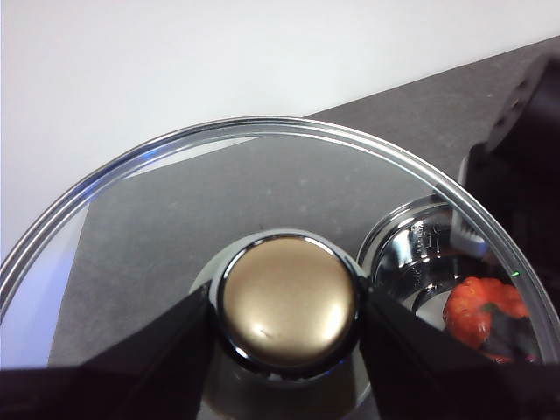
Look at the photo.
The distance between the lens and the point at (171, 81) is 74.5cm.
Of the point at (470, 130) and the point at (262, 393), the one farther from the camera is the point at (470, 130).
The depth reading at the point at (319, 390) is 11.0cm.
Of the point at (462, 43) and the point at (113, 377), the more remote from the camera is the point at (462, 43).
